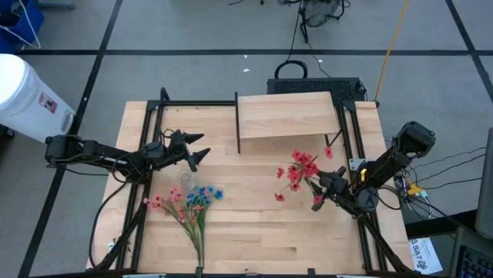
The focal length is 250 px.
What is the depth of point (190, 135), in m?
0.947
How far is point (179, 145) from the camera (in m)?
0.851
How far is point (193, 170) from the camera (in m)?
0.879
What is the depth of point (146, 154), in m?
0.808
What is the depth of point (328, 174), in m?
0.825
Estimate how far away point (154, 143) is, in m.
0.824
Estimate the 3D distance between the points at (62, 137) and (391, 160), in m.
0.962
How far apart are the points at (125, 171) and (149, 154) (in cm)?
16.1
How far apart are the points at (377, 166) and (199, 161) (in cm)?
63.6
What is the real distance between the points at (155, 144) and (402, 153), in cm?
75.7
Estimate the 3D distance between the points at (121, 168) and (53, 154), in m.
0.217
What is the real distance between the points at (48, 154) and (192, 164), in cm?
40.8
